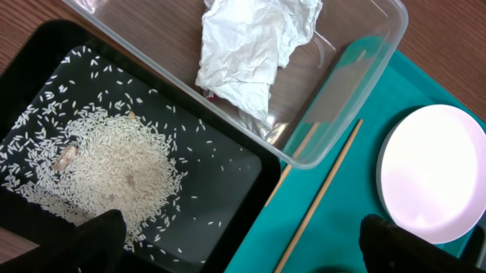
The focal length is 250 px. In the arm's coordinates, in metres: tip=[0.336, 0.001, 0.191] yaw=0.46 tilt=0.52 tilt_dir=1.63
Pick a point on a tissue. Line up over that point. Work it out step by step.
Tissue: at (255, 29)
Where the gripper would land: (207, 168)
Offset right in the image ≈ 0.043 m
Offset up in the image ≈ 0.146 m
Image right, in the arm's axes = (cos(yaw), sin(yaw)) = (cos(0.46), sin(0.46)) = (0.896, 0.444)
Image up, in the arm's axes = (-sin(yaw), cos(yaw)) = (-0.444, 0.896)
Move = offset right * image right + offset up * image up = 0.043 * (0.896, 0.444) + 0.146 * (-0.444, 0.896) = (-0.026, 0.150) m
New position = tip + move = (0.336, 0.001) + (-0.026, 0.150) = (0.310, 0.151) m
Length of the move = sqrt((-0.026)^2 + 0.150^2) = 0.152 m
Lined up before moving (within 0.02 m)? 0.152 >= 0.02, so no
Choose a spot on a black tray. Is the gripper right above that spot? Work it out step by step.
Black tray: at (231, 192)
Where the gripper would land: (207, 168)
Offset right in the image ≈ 0.029 m
Offset up in the image ≈ -0.029 m
Image right, in the arm's axes = (cos(yaw), sin(yaw)) = (cos(0.46), sin(0.46)) = (0.896, 0.444)
Image up, in the arm's axes = (-sin(yaw), cos(yaw)) = (-0.444, 0.896)
Move = offset right * image right + offset up * image up = 0.029 * (0.896, 0.444) + (-0.029) * (-0.444, 0.896) = (0.039, -0.013) m
New position = tip + move = (0.336, 0.001) + (0.039, -0.013) = (0.375, -0.012) m
Length of the move = sqrt(0.039^2 + (-0.013)^2) = 0.041 m
Lined up (within 0.02 m)? 0.041 >= 0.02, so no
